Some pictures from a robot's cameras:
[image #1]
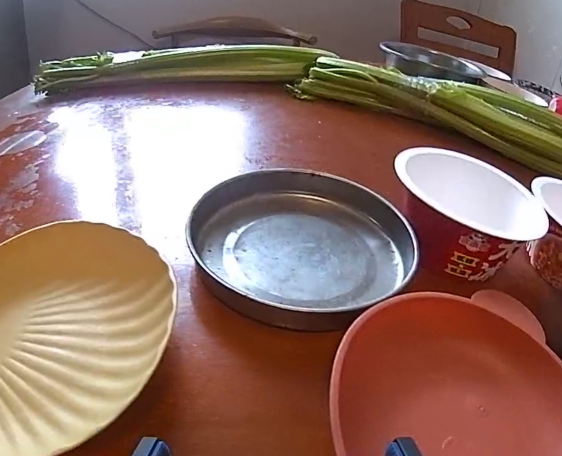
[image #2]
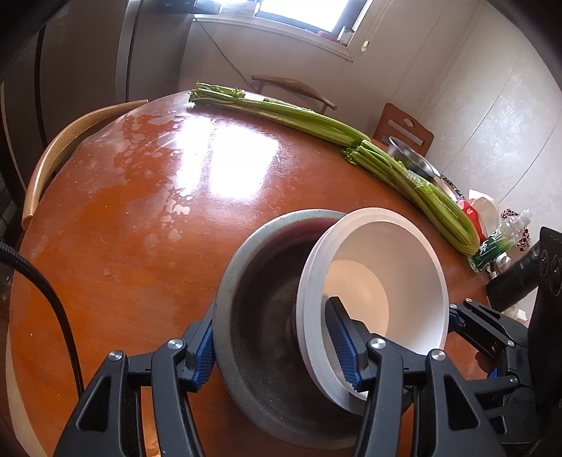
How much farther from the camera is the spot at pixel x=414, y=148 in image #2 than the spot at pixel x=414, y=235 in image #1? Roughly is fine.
0.78 meters.
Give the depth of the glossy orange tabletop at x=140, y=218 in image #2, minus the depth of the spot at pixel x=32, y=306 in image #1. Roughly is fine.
-0.03 meters.
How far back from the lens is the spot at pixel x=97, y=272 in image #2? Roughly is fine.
Around 0.14 meters.
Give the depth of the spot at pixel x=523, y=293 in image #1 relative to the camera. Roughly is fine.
Around 0.26 meters.
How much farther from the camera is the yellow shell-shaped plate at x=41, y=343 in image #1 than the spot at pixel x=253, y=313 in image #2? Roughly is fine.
0.07 meters.
